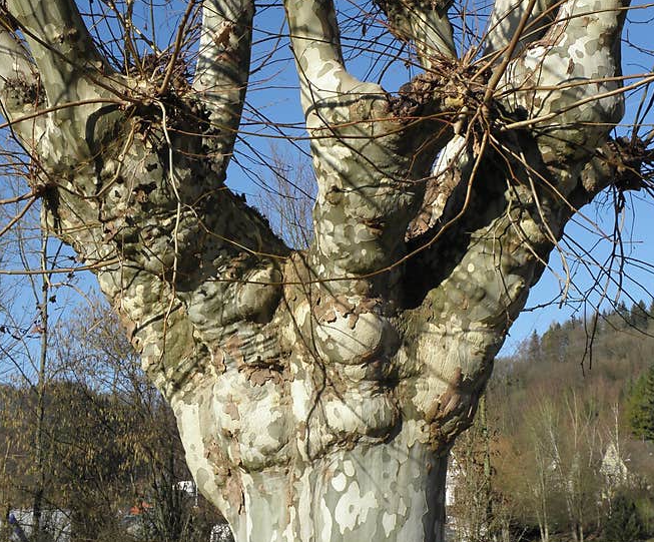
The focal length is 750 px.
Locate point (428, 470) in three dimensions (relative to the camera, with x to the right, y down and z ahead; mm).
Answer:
(376, 741, 2763)

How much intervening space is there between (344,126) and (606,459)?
1504 inches

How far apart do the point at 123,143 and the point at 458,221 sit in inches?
50.9

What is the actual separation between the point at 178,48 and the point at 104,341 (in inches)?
419

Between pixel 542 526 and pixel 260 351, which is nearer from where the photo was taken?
pixel 260 351

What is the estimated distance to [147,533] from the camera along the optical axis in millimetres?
11874

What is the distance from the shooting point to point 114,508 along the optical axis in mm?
12005

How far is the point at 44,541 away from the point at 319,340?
12.1 m

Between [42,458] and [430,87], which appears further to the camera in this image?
[42,458]

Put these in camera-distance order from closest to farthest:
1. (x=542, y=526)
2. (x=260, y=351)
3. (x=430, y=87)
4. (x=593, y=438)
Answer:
(x=430, y=87), (x=260, y=351), (x=542, y=526), (x=593, y=438)

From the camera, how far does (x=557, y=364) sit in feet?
125

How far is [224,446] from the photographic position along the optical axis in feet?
9.40

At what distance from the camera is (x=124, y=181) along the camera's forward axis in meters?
2.68

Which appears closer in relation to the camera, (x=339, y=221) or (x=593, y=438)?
(x=339, y=221)

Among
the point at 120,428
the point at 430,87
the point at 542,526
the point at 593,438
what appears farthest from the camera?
the point at 593,438

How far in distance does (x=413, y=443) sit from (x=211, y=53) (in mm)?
1735

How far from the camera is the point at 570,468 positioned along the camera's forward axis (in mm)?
30662

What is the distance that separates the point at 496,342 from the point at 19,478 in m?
12.7

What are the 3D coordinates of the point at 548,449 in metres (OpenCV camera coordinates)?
(9.27, 7.47, 31.21)

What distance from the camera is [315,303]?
9.21 feet

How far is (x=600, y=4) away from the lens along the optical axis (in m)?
2.71

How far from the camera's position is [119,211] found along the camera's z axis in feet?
8.91

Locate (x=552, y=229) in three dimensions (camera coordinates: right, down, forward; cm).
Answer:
(86, -16, 287)
